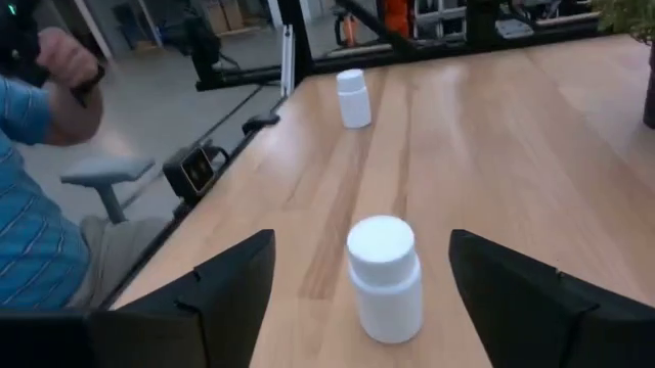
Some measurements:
Input: From where this photo was taken, how far away is the bottle cap seen at column 383, row 259?
[A] 287 mm [B] 166 mm
Output: B
Input: Is the bottle cap seen at column 383, row 259 small enough across to fit a 50 mm opening?
[A] No [B] Yes
Output: B
